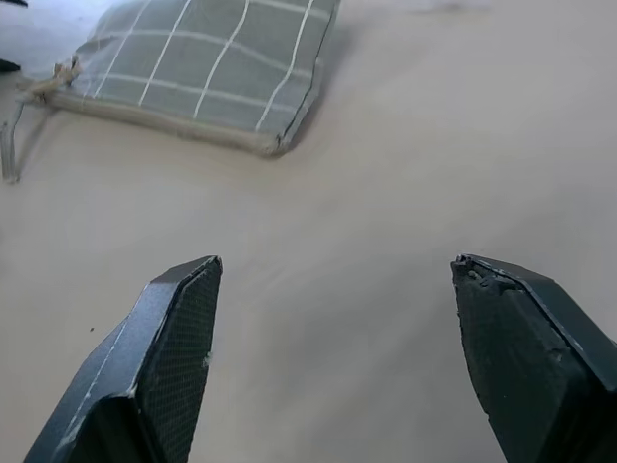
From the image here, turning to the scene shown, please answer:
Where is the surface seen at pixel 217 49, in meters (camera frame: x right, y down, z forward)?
(-0.053, -0.105, 0.224)

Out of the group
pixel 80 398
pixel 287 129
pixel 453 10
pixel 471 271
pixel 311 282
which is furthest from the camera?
pixel 453 10

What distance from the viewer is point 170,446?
0.209ft

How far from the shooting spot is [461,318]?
0.096 meters

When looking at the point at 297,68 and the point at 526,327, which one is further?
the point at 297,68

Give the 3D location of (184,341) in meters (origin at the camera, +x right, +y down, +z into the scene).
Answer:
(-0.023, 0.020, 0.071)

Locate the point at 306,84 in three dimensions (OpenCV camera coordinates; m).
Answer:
(-0.001, -0.082, 0.217)

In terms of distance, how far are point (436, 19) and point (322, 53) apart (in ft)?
0.300

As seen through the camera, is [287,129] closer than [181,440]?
No

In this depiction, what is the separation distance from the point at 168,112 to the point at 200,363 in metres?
0.178

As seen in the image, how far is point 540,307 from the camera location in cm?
6.8

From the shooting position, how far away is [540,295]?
0.070 metres

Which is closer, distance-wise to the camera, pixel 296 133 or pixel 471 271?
pixel 471 271

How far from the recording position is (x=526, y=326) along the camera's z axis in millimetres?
68

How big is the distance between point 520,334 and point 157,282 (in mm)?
68

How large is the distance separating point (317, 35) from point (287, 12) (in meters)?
0.024

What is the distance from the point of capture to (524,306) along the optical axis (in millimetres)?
70

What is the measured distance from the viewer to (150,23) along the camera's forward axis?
0.790 ft

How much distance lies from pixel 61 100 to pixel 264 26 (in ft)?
0.467

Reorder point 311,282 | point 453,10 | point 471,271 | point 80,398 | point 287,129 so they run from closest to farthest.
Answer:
point 80,398 → point 471,271 → point 311,282 → point 287,129 → point 453,10

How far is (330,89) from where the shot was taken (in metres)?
0.226

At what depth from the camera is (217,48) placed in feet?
0.737

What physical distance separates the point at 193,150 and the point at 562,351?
19.6 cm
